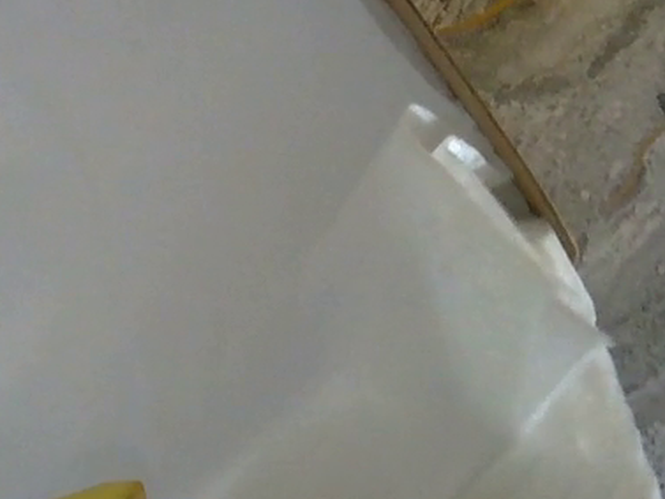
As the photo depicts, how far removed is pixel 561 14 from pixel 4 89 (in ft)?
0.40

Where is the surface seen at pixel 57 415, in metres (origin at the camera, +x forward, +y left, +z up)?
(0.145, 0.060, -0.036)

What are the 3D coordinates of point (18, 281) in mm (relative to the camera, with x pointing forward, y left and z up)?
(145, 69, -7)

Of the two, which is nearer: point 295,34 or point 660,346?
point 295,34

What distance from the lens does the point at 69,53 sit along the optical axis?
14.1 cm

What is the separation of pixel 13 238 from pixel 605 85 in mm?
131

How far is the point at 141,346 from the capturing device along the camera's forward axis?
140 millimetres

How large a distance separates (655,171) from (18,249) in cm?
13.5

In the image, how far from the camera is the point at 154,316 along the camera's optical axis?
139mm

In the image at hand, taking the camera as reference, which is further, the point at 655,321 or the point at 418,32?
the point at 655,321

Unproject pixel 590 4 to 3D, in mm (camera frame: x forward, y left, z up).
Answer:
(149, -53, 51)

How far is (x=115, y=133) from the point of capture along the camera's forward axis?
137mm

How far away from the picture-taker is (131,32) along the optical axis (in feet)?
0.44

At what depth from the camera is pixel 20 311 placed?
14.5 cm

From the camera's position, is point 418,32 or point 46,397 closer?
point 418,32

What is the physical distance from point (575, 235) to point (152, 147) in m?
0.09

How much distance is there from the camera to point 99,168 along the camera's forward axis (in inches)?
5.45

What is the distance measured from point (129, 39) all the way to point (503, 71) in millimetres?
80

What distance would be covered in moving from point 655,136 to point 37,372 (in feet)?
0.46

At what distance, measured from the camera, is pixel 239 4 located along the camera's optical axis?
127 mm

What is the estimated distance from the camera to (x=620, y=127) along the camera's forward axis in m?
0.15
